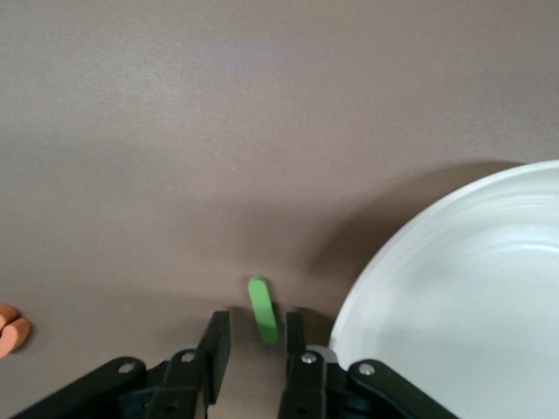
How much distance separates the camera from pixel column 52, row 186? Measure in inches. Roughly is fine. 6 in from the camera.
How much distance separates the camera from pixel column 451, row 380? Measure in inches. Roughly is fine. 6 in from the camera.
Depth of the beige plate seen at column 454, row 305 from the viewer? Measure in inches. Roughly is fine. 6 in, roughly.
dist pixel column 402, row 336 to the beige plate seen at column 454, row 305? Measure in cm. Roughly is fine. 3 cm
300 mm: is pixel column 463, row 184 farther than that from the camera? no
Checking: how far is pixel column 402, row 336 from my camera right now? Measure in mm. 161 mm from the camera.
